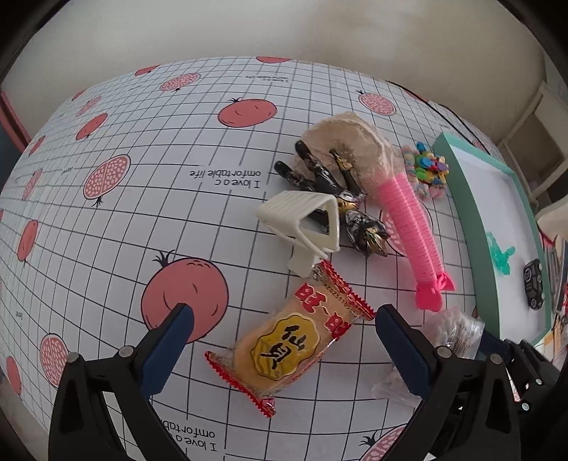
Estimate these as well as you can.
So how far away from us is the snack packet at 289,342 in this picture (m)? 0.112m.
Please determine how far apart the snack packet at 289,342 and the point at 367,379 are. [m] 0.074m.
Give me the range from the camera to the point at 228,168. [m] 0.187m.
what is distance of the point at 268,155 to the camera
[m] 0.196m.
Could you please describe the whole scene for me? A table is covered with a white gridded cloth printed with red fruit, and an assortment of small items lies on it, including a shiny wrapped packet, a white plastic piece, a pink ribbed object and a black toy figure. A pale container with a green rim stands at the right, holding a few small things. Dark gripper fingers reach in from the bottom of the view.
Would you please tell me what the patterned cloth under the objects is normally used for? It is normally used to cover and protect a table.
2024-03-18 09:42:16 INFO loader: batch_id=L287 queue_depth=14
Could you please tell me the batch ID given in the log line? L287
